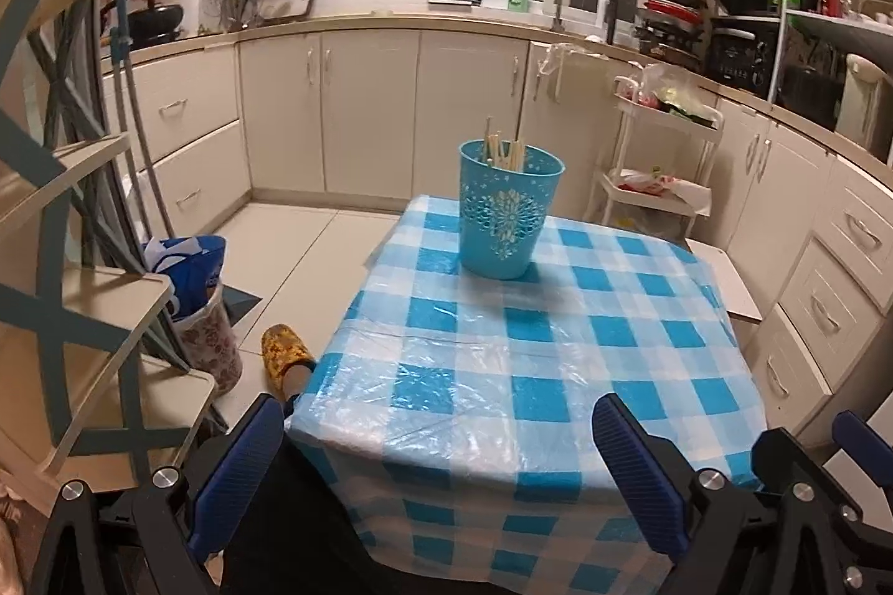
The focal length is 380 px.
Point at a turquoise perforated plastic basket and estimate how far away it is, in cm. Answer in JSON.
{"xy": [510, 212], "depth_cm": 44.3}
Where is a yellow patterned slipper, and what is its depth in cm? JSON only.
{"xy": [286, 352], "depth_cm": 80.5}
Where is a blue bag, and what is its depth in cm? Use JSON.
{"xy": [188, 273], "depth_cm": 62.5}
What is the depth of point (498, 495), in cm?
29.9
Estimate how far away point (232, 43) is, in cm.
112.4
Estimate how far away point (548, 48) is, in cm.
104.9
